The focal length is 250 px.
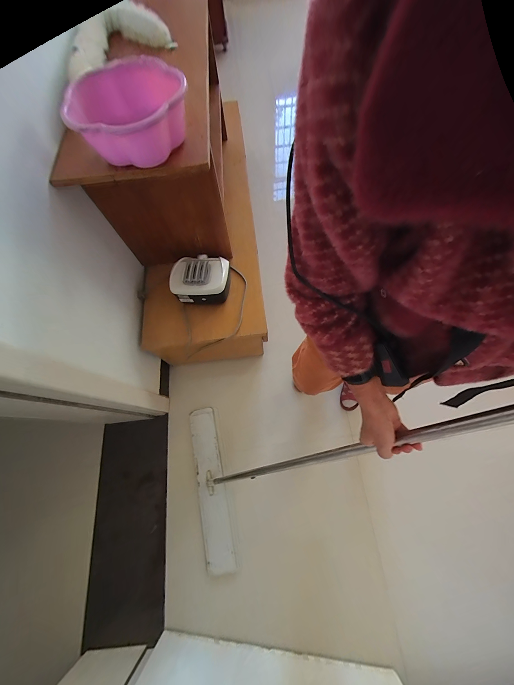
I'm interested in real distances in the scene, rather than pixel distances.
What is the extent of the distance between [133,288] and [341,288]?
98.7 cm

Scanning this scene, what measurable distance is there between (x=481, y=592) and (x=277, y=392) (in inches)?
42.58

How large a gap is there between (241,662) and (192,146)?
5.080ft

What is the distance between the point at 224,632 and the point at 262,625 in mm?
137

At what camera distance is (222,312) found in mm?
962

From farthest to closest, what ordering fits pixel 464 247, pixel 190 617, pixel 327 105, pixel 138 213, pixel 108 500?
pixel 108 500
pixel 190 617
pixel 138 213
pixel 464 247
pixel 327 105

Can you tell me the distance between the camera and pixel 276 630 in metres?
0.879

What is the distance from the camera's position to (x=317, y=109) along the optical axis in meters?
0.143

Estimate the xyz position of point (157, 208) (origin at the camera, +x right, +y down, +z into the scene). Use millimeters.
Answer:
(-304, -409, 751)

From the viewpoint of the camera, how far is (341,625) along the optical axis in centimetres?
89.0

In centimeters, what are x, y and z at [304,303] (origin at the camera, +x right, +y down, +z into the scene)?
(6.5, -5.3, 33.5)

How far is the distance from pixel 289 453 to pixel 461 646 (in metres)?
0.851

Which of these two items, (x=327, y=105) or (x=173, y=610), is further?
(x=173, y=610)

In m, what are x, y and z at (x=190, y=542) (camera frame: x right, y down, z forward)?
(-0.252, 0.764, 0.939)

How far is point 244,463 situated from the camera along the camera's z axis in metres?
1.054

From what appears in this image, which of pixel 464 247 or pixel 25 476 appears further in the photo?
pixel 25 476

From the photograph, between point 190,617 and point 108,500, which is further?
point 108,500

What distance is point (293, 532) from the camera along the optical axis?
1049 mm

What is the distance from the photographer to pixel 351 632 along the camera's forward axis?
0.876m

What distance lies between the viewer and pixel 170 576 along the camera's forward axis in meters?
0.887

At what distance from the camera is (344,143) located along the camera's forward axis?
141 mm

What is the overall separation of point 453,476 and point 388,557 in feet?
1.510

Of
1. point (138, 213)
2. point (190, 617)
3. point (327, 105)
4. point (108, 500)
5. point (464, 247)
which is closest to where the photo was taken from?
point (327, 105)
